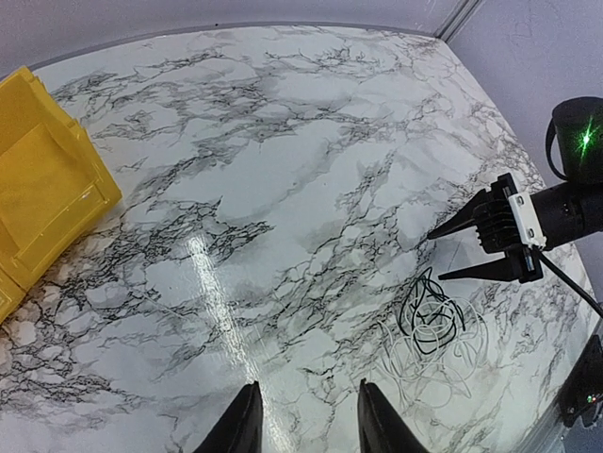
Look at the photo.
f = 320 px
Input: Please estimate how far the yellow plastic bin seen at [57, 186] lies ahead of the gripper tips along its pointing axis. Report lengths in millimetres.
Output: Approximately 178 mm.
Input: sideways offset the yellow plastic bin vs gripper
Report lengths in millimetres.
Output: It's 247 mm left.
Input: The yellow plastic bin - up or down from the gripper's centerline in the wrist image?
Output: I'd say up.
